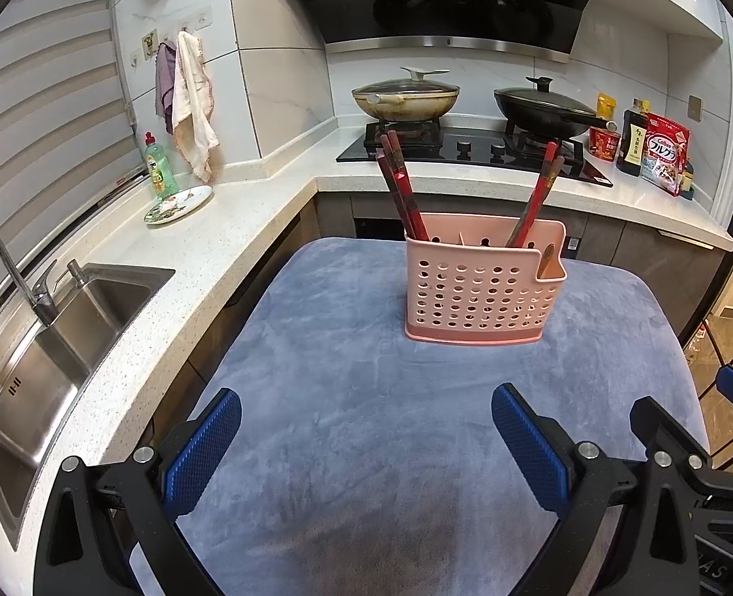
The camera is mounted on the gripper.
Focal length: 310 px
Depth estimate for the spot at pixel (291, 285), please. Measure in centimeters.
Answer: 48.1
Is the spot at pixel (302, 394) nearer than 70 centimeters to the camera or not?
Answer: Yes.
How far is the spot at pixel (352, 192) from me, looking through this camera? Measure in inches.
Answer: 28.0
